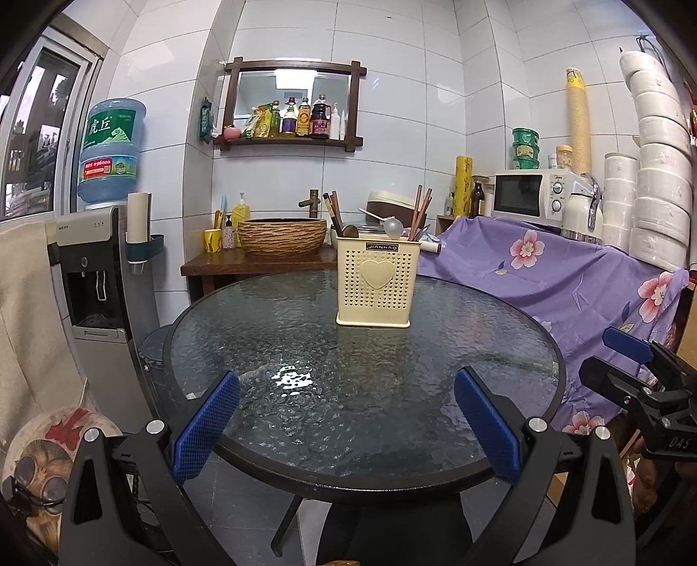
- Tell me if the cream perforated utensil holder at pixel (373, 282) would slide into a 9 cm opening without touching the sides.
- No.
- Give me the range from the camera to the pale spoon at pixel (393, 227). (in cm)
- 46.6 cm.
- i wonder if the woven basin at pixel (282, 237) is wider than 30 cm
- No.
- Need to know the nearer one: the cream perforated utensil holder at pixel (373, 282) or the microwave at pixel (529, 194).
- The cream perforated utensil holder.
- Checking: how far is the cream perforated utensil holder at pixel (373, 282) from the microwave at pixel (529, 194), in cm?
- 96.9 cm.
